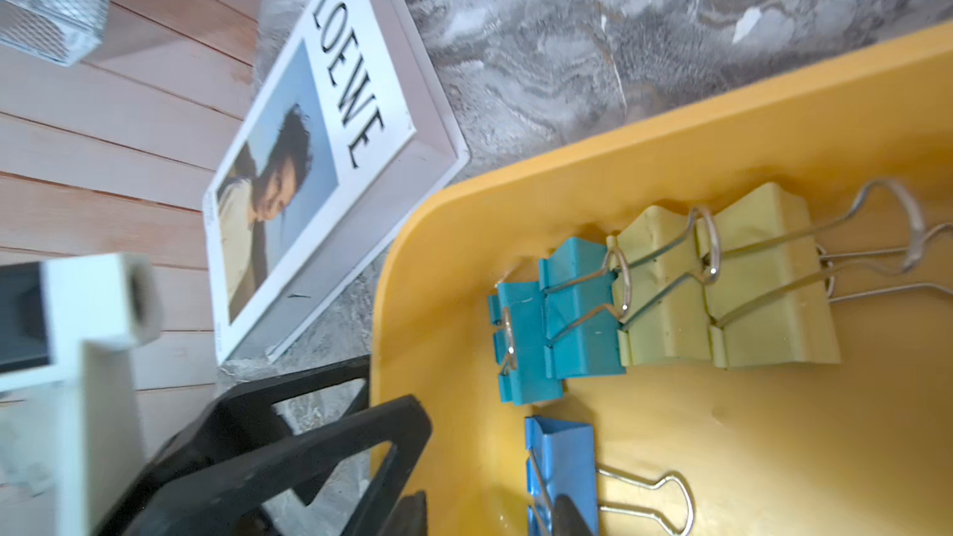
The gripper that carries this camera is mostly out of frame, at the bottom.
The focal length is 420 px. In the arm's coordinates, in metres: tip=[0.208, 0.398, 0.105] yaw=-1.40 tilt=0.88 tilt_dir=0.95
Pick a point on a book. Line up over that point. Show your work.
Book: pixel (313, 164)
Where the gripper would land: (646, 437)
Gap right in the picture: about -0.196 m
Gap up in the picture: about 0.137 m
Picture right, in the arm's axes = (cos(yaw), sin(yaw)) = (cos(-1.40), sin(-1.40)) = (0.170, -0.985)
Picture up, in the arm's axes = (-sin(yaw), cos(yaw)) = (0.985, 0.170)
Move = gap right * picture right + gap up * picture up = -0.196 * (0.170, -0.985) + 0.137 * (0.985, 0.170) = (0.102, 0.216) m
New position = tip + move = (0.208, 0.398) + (0.102, 0.216) = (0.310, 0.614) m
Distance to move = sqrt(0.102^2 + 0.216^2) = 0.239 m
Lined up before moving (within 0.02 m)? 0.239 >= 0.02, so no
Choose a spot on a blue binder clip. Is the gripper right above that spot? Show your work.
Blue binder clip: pixel (561, 460)
Where the gripper would land: (646, 437)
Gap right in the picture: about -0.027 m
Gap up in the picture: about -0.010 m
Picture right, in the arm's axes = (cos(yaw), sin(yaw)) = (cos(-1.40), sin(-1.40)) = (0.170, -0.985)
Picture up, in the arm's axes = (-sin(yaw), cos(yaw)) = (0.985, 0.170)
Move = gap right * picture right + gap up * picture up = -0.027 * (0.170, -0.985) + (-0.010) * (0.985, 0.170) = (-0.014, 0.025) m
New position = tip + move = (0.208, 0.398) + (-0.014, 0.025) = (0.194, 0.423) m
Distance to move = sqrt((-0.014)^2 + 0.025^2) = 0.029 m
Lined up (within 0.02 m)? 0.029 >= 0.02, so no
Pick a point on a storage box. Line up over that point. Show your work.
Storage box: pixel (825, 98)
Where the gripper would land: (646, 437)
Gap right in the picture: about 0.064 m
Gap up in the picture: about 0.087 m
Picture right, in the arm's axes = (cos(yaw), sin(yaw)) = (cos(-1.40), sin(-1.40)) = (0.170, -0.985)
Picture up, in the arm's axes = (-sin(yaw), cos(yaw)) = (0.985, 0.170)
Move = gap right * picture right + gap up * picture up = 0.064 * (0.170, -0.985) + 0.087 * (0.985, 0.170) = (0.097, -0.048) m
New position = tip + move = (0.208, 0.398) + (0.097, -0.048) = (0.305, 0.350) m
Distance to move = sqrt(0.097^2 + (-0.048)^2) = 0.108 m
Lined up before moving (within 0.02 m)? 0.108 >= 0.02, so no
